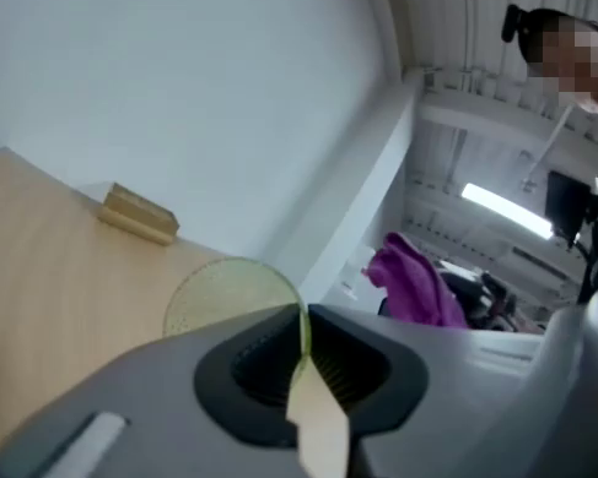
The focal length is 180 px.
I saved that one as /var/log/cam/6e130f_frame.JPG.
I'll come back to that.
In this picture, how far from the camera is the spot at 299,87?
Around 0.655 m.
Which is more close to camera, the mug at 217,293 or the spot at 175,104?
The mug at 217,293.
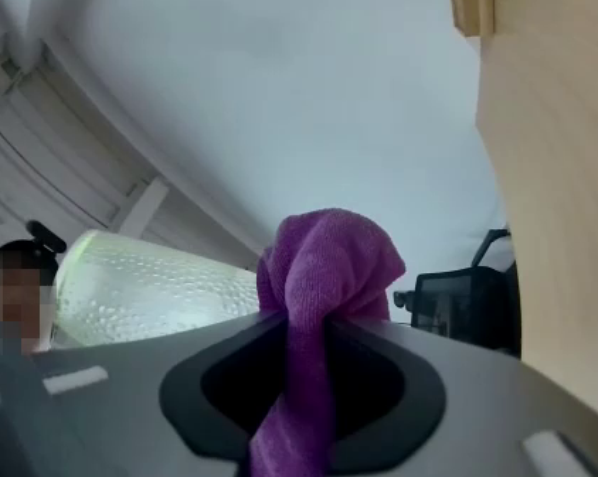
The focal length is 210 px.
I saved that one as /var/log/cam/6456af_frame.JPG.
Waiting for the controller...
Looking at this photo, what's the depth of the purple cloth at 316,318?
Around 0.100 m.
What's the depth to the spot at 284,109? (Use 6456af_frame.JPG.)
Around 0.766 m.
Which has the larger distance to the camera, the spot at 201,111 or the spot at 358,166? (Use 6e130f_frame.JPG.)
The spot at 358,166.
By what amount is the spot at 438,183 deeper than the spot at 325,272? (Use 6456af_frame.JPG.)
Around 0.774 m.
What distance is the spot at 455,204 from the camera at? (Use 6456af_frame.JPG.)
Around 0.957 m.
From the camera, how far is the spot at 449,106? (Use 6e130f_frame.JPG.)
Around 1.037 m.
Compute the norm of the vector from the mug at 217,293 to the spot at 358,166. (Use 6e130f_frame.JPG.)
Around 1.145 m.
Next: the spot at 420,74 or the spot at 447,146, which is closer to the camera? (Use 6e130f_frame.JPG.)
The spot at 420,74.
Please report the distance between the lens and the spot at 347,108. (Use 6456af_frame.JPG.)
Around 0.689 m.
